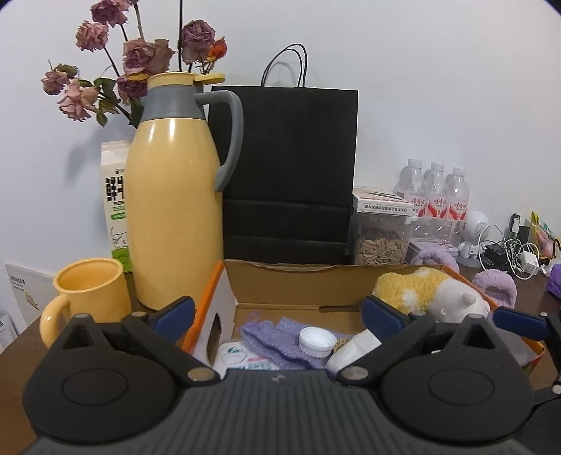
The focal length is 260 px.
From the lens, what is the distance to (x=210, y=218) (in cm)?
32.6

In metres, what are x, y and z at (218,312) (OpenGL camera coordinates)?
(-0.064, -0.083, -0.264)

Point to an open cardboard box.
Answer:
(281, 284)

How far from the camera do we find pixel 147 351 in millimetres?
68

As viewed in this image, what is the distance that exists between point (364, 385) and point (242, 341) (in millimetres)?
184

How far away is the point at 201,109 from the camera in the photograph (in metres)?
0.30

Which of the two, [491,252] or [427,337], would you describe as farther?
[491,252]

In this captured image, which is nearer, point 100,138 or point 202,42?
point 202,42

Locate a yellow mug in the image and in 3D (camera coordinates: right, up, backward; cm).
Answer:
(88, 298), at (-20.2, -6.8, -21.7)

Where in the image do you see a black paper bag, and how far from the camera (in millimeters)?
[291, 172], 430 millimeters

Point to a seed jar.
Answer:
(380,231)

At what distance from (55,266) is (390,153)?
1018 millimetres

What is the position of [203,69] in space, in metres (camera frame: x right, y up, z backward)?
(-0.098, 0.213, -0.281)

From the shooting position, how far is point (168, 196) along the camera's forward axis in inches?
11.20

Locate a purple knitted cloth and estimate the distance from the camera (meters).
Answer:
(274, 336), 0.206 meters

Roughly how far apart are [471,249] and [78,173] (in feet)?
3.40

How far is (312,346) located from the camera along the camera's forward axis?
9.76 inches

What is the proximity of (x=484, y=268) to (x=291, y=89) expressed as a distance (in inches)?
23.44

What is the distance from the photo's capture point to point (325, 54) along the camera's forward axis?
455 mm

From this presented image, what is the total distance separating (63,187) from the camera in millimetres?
545

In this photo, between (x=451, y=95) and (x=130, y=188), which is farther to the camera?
(x=451, y=95)

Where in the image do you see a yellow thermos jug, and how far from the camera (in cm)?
[175, 196], 28.7 cm

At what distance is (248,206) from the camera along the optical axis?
445mm
